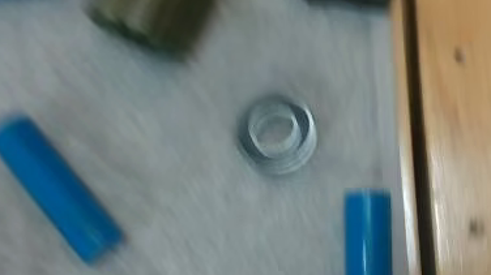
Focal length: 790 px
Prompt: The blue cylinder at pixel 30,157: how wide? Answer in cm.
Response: 1.7 cm.

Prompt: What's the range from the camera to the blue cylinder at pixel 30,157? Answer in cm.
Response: 29.0 cm.

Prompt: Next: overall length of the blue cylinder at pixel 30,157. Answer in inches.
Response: 2.4 in.

